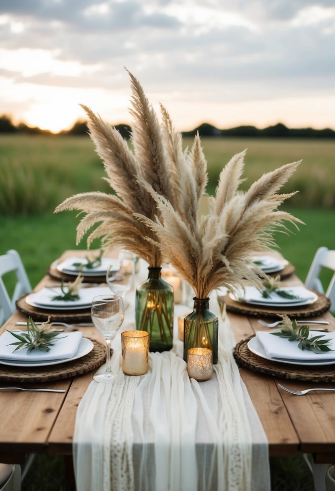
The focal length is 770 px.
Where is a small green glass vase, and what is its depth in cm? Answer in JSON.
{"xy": [155, 311], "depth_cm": 208.0}
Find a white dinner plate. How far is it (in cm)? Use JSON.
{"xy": [276, 305], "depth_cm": 242.6}
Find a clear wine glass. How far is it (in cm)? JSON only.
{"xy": [107, 328], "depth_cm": 187.8}
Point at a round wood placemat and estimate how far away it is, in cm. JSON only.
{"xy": [278, 311], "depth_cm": 239.4}
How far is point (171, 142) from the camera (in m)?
2.01
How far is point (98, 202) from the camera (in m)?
2.00
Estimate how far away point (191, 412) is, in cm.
173.1
